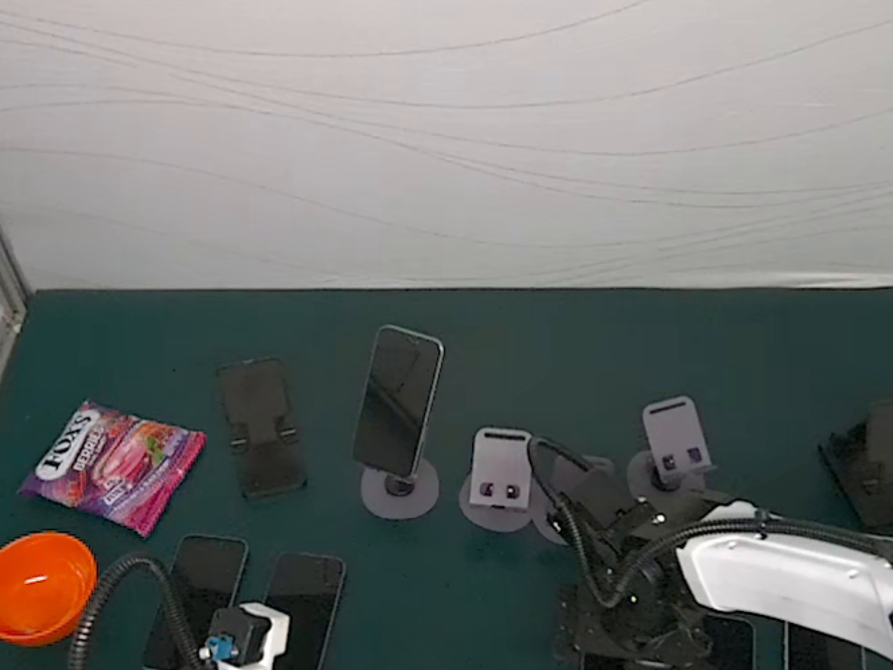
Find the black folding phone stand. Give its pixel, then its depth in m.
(269, 425), 1.044 m
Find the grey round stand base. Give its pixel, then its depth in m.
(390, 494), 1.054 m
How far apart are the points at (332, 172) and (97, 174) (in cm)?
27.0
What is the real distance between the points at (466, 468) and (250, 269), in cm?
42.0
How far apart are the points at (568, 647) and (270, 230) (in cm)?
62.8
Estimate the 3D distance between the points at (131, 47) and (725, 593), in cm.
78.5
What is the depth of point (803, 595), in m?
0.59
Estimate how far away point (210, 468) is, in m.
1.08
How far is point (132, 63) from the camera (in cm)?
102.3
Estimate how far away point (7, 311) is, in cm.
124.7
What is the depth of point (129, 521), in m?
1.01
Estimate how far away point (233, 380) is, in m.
1.02
